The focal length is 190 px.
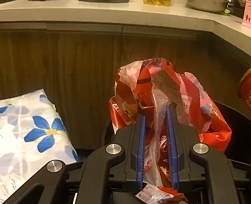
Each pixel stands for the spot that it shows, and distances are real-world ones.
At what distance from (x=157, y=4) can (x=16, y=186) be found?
38.50 inches

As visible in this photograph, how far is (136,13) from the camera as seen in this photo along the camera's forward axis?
0.62 meters

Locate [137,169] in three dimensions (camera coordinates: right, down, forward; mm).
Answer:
(4, 28, 77)

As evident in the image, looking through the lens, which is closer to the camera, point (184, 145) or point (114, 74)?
point (184, 145)

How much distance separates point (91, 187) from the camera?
64 mm

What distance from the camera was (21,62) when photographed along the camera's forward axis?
0.73m

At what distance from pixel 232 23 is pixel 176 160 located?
2.578 feet

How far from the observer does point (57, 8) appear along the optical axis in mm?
607

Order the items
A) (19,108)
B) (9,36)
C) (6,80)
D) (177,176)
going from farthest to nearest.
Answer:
(6,80), (9,36), (19,108), (177,176)

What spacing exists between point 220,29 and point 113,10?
14.95 inches

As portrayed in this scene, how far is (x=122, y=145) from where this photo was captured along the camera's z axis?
0.09 meters

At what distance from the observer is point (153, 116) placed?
0.12 metres

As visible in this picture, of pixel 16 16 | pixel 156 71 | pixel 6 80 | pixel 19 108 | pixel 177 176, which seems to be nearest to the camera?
pixel 177 176

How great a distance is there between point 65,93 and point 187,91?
74.0 cm

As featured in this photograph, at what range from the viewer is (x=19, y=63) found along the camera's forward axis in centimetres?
73.1

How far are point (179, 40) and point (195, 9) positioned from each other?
42.1cm

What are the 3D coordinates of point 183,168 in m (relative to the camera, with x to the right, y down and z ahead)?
(0.022, 0.028, 0.073)

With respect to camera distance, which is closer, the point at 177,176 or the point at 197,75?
the point at 177,176

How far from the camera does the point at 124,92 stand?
0.446 ft

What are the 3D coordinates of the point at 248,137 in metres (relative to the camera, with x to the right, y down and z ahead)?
(0.188, 0.065, 0.262)

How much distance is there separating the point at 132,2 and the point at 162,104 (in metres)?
0.89

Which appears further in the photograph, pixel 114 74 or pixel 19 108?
pixel 114 74

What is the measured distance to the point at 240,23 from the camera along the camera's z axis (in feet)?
2.23
